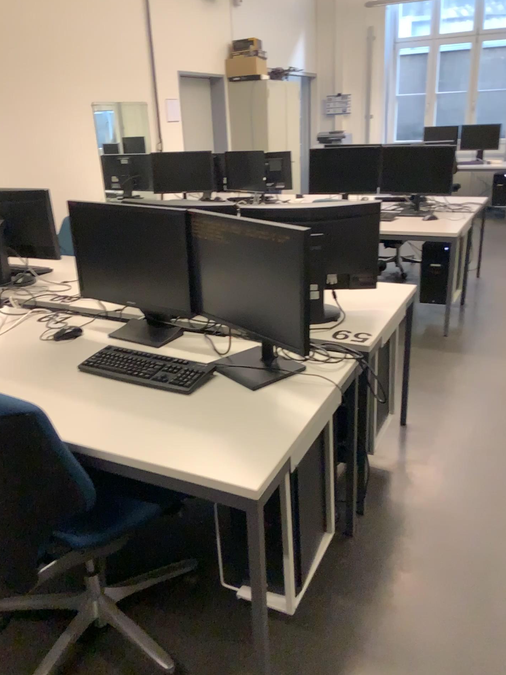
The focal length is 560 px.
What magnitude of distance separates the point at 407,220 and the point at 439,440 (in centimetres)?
176

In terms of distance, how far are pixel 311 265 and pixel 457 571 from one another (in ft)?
4.01

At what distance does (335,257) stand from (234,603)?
4.29 feet

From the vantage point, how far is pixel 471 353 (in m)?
3.71

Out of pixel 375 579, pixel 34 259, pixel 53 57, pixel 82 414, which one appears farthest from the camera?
pixel 53 57

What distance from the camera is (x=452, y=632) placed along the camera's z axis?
1.73 m

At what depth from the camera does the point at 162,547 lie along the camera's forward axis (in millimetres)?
2140

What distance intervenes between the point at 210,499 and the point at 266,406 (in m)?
0.36

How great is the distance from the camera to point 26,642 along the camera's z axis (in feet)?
5.74

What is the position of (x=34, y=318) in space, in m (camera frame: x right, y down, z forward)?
(-0.93, -0.08, 2.41)

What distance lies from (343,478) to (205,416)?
3.20 feet

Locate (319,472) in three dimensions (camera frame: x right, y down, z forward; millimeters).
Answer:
(244, 496, 2074)

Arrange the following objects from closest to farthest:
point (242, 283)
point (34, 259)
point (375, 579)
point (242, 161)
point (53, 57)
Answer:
1. point (242, 283)
2. point (375, 579)
3. point (34, 259)
4. point (53, 57)
5. point (242, 161)

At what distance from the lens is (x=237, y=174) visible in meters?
4.91

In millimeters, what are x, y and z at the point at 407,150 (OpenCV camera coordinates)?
(1174, -1420, 4272)

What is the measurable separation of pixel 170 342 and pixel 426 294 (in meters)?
2.82

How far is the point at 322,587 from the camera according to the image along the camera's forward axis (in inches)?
75.0

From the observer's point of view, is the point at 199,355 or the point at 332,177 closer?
the point at 199,355

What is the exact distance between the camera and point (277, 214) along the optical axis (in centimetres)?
203

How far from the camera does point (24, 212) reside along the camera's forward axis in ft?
9.37

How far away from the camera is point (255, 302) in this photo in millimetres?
1694

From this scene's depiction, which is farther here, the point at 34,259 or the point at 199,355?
the point at 34,259

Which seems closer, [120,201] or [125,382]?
[125,382]
